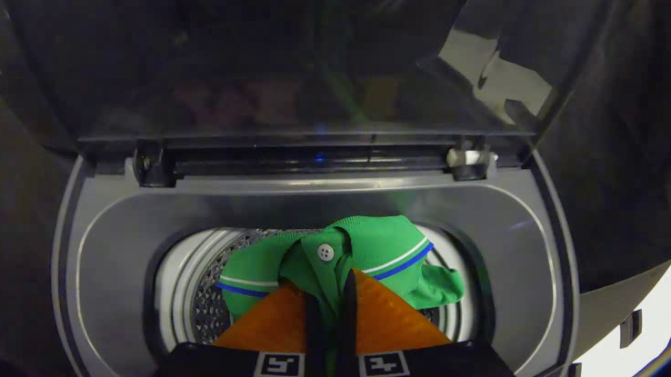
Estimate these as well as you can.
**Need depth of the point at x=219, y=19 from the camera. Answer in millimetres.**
116 mm

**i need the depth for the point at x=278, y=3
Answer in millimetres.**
113 mm

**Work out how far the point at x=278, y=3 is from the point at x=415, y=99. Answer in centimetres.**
10.9 cm

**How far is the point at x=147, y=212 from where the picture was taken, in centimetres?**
19.8 cm

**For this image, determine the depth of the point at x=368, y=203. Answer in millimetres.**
220 mm

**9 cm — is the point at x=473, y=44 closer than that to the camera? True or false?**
False

